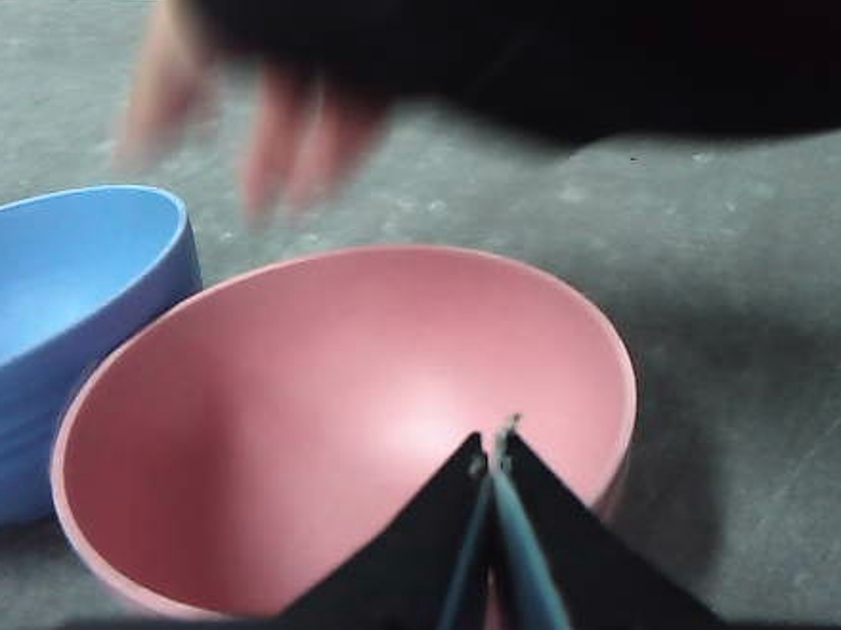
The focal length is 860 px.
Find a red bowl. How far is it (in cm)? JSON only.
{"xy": [255, 434], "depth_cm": 28.1}
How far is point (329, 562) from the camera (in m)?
0.258
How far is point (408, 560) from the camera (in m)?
0.090
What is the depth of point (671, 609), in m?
0.082
